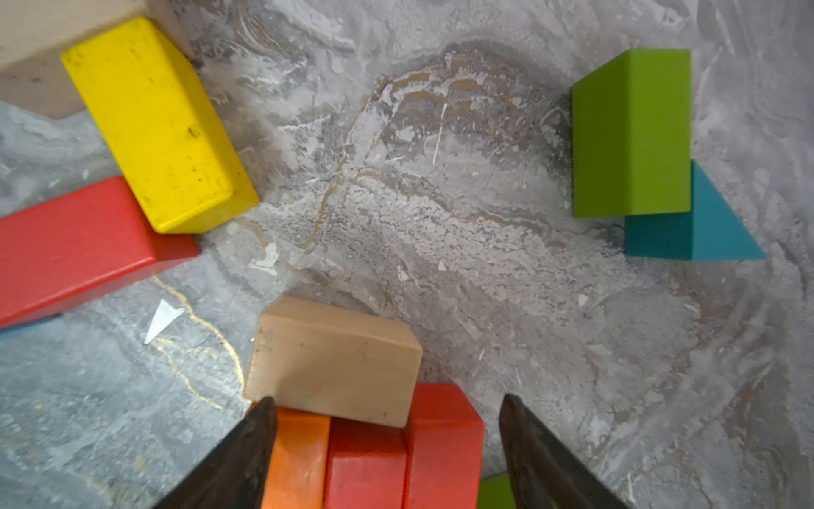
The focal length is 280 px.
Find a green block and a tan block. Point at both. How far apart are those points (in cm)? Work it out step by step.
Green block: at (631, 101), depth ≈ 11.1 cm
Tan block: at (335, 359), depth ≈ 10.6 cm
Gap across the image ≈ 14.8 cm
Depth gap = 11.1 − 10.6 = 0.5 cm
Total distance = √(gap across the image² + depth gap²) = √(14.8² + 0.5²) = 14.8 cm
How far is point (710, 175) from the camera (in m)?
0.152
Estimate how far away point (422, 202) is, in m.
0.132
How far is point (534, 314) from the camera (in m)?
0.142
